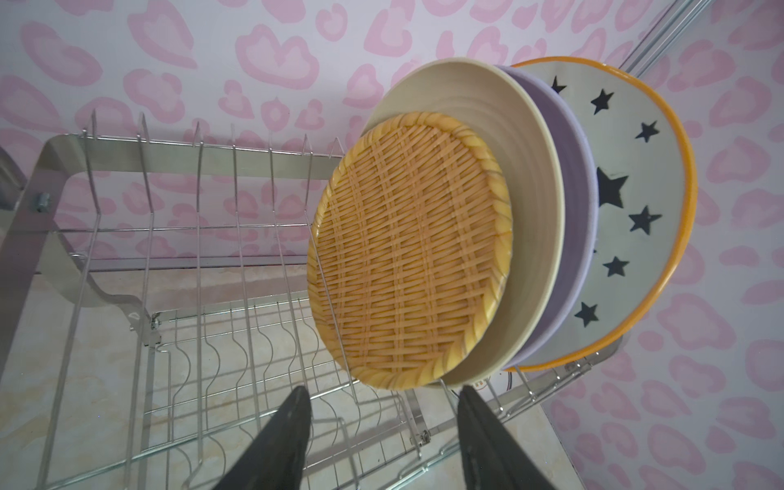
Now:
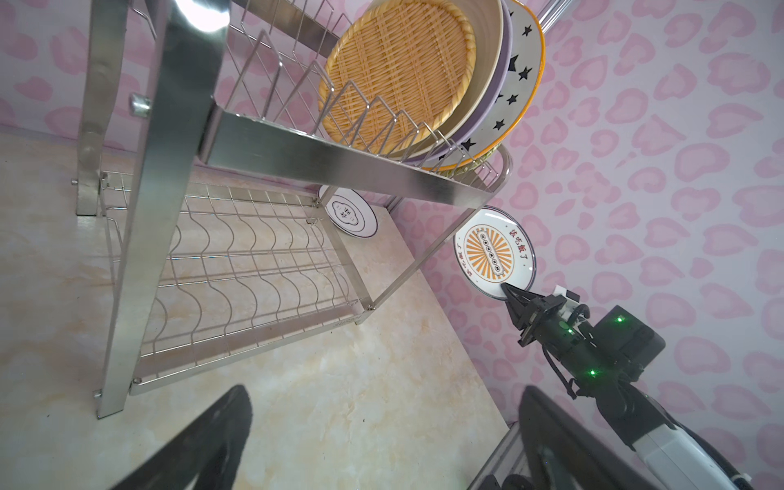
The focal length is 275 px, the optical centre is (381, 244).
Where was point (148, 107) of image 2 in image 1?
moved
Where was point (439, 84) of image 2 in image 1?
[452, 281]
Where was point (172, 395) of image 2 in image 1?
out of view
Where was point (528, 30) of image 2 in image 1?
[650, 130]
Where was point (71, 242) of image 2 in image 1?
[135, 380]
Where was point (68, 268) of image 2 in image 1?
[128, 411]
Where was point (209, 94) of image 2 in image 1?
moved
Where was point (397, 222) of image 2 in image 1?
hidden
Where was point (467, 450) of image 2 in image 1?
out of view
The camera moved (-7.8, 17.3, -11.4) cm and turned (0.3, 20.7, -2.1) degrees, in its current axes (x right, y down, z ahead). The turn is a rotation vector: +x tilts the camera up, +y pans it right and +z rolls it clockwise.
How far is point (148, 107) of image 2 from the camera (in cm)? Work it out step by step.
Same point in image 1: it moved, so can't triangulate
Depth by eye ≈ 10.9 cm
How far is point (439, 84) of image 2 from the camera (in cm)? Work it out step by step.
Same point in image 1: (452, 281)
Lens distortion: small, but non-square pixels can throw off triangulation
Depth by eye ≈ 27.8 cm
